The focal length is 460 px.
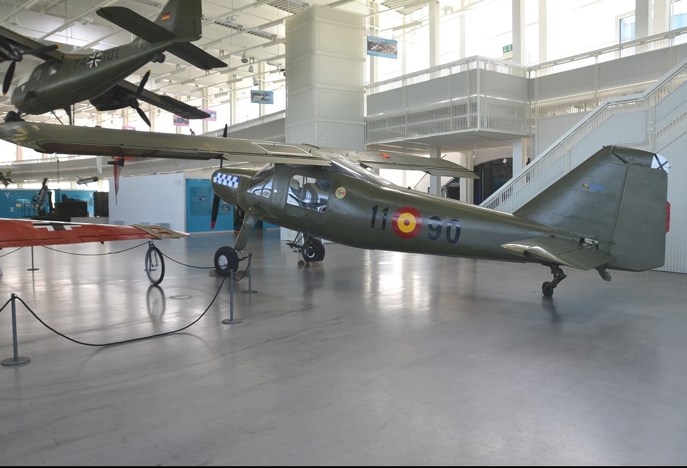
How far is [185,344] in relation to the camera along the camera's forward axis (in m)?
5.32

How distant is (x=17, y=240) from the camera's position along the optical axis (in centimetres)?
612

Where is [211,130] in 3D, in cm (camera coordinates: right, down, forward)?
(-1158, -907, 3991)

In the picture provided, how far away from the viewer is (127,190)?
25411mm

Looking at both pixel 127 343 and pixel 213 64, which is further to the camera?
pixel 213 64

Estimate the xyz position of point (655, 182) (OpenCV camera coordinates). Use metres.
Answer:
(4.29, -0.71, 6.27)

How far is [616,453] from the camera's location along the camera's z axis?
116 inches

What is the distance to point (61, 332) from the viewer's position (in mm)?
5926

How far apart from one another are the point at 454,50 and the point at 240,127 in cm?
1419

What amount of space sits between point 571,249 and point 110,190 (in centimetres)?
3253

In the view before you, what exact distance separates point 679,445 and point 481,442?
4.26 ft

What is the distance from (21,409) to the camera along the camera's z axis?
11.9ft

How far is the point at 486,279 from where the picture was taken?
9.65 meters

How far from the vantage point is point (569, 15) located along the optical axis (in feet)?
66.9

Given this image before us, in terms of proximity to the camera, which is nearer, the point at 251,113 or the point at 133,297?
the point at 133,297

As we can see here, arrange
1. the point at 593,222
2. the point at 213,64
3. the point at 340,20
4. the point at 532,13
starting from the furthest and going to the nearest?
1. the point at 532,13
2. the point at 340,20
3. the point at 213,64
4. the point at 593,222

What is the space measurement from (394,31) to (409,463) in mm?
26240

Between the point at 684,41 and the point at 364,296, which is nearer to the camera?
the point at 364,296

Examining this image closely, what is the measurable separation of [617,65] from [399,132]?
6861 mm

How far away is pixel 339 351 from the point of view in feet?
16.7

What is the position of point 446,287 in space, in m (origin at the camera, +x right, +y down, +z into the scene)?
(2.00, 1.04, 8.84)

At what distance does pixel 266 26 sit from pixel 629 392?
72.2 ft

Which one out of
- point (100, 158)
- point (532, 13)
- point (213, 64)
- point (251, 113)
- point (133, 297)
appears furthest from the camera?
point (251, 113)
